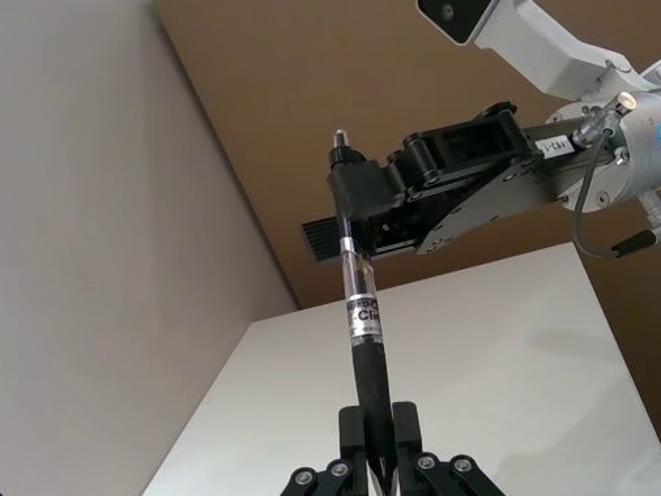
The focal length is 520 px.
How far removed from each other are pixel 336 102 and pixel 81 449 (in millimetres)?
544

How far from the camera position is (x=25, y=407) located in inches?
19.27

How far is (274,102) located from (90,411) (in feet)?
1.599

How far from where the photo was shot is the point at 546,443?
425 mm

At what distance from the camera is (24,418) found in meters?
0.486

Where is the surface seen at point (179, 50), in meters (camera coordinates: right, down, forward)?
(-0.227, -0.298, 0.785)

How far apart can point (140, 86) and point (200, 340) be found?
37.1 centimetres

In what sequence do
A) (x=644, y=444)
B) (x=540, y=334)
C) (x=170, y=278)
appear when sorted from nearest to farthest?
(x=644, y=444) → (x=540, y=334) → (x=170, y=278)

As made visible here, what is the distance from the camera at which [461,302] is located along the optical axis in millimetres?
654

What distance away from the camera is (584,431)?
424 mm

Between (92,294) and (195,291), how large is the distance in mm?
177

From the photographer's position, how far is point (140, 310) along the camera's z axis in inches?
25.46

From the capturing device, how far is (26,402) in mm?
491

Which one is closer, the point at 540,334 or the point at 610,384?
the point at 610,384

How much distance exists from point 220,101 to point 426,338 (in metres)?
0.484

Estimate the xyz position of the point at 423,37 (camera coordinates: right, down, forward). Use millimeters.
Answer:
(124, -280, 680)

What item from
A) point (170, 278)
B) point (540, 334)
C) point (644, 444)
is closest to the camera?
point (644, 444)

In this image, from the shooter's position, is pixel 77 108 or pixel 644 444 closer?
pixel 644 444

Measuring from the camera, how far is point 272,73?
76.2cm

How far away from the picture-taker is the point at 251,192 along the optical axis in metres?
0.870

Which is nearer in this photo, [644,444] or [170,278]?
[644,444]

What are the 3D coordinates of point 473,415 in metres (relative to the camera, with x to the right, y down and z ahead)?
(0.136, 0.159, 0.478)

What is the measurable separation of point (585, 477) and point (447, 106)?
501mm
